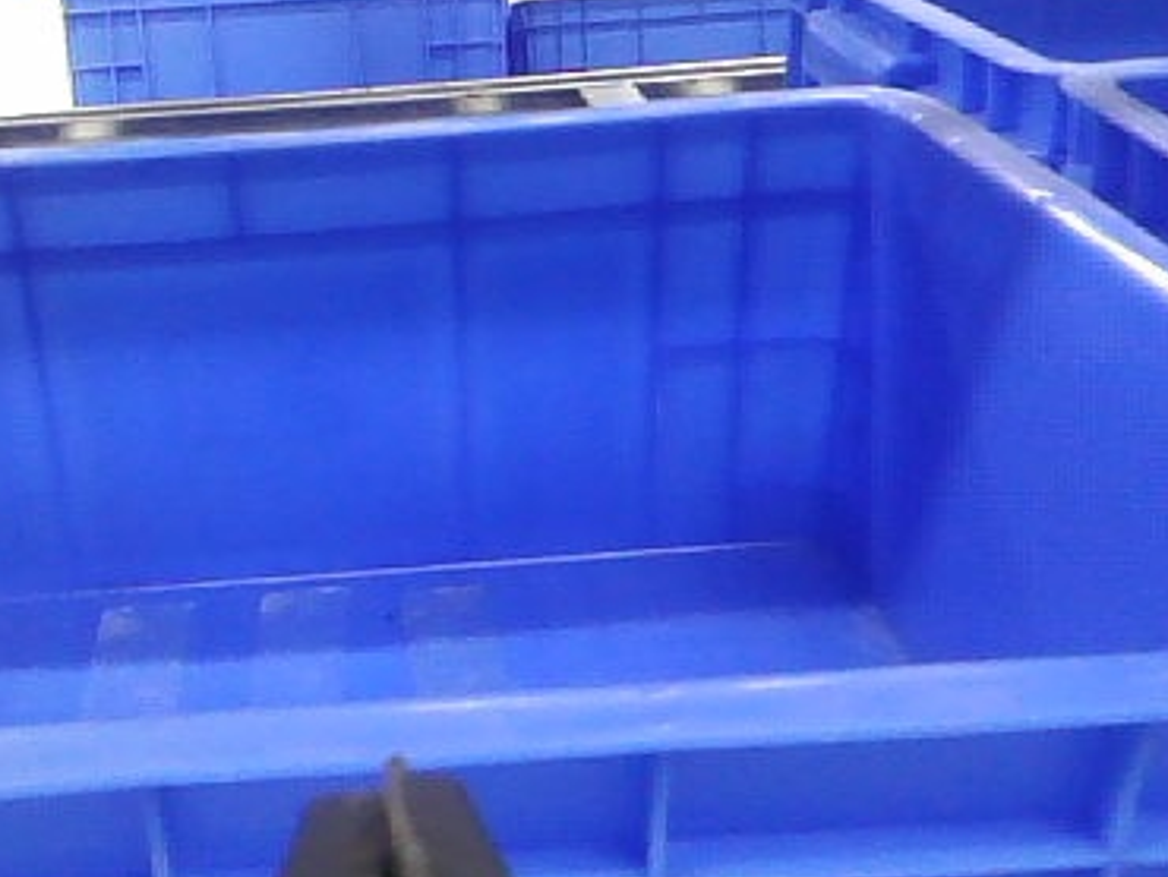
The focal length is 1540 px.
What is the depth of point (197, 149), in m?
0.474
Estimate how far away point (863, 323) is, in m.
0.492
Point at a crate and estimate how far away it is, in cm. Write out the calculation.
Location: (411, 17)
Endpoints: (67, 44), (502, 15)
Apparent size = √((502 − 67)² + (44 − 15)²) = 436 px
Actual size ≈ 39.3 cm
Distance from the camera = focal length × actual size / apparent size = 1540 × 39.3 / 436 = 138.8 cm
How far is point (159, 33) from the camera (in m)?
1.396
